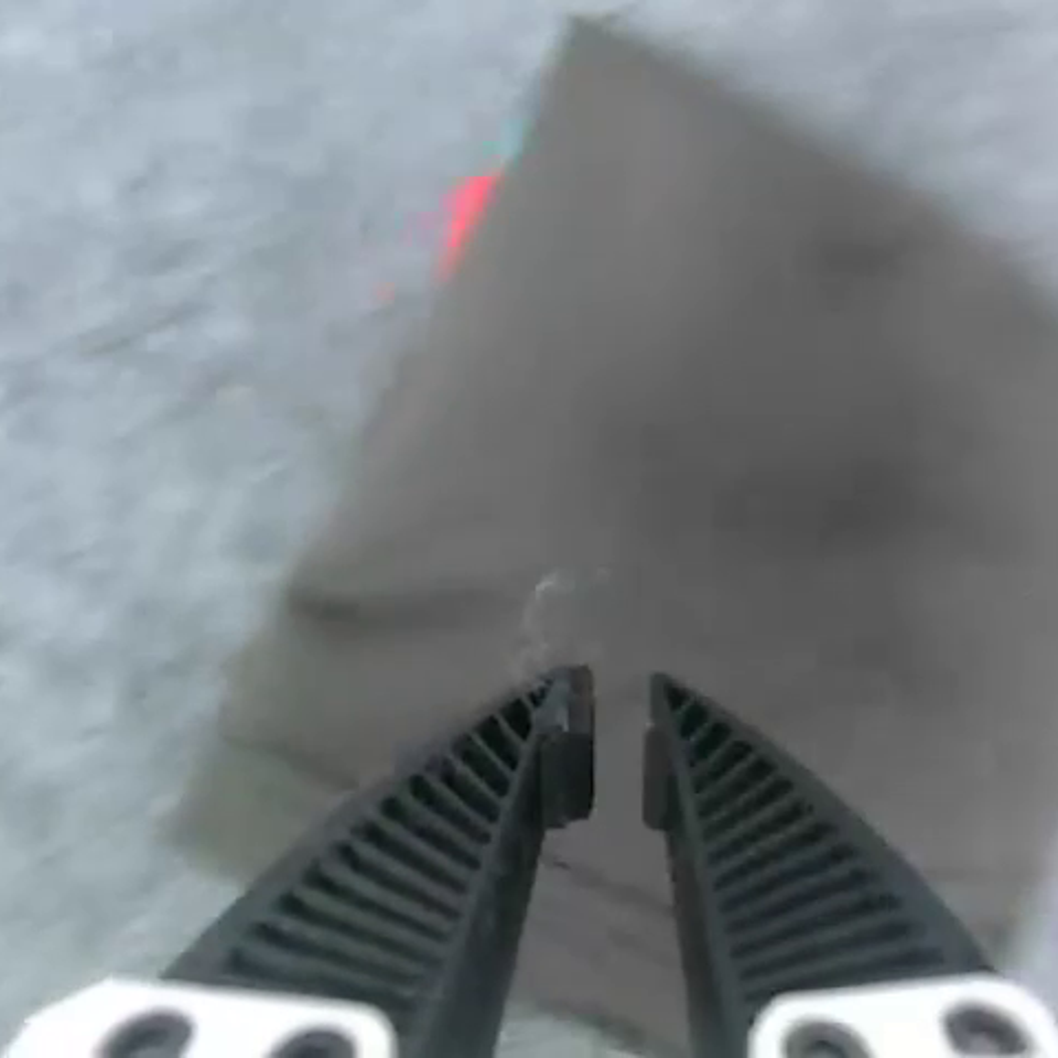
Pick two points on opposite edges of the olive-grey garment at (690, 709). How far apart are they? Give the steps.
Real size ≈ 22.2 cm
Edge pixels: (540, 1000), (947, 216)
Size in pixels = √((947 - 540)² + (1000 - 216)²) = 883 px
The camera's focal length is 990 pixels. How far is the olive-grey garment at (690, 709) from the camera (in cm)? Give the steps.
Depth = focal length · real size / size in pixels = 990 · 22.2 / 883 = 24.9 cm
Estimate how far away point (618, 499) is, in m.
0.24
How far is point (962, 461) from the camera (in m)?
0.26
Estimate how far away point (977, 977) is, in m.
0.08
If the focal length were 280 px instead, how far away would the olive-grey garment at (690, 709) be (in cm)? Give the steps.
Depth = focal length · real size / size in pixels = 280 · 22.2 / 883 = 7.0 cm
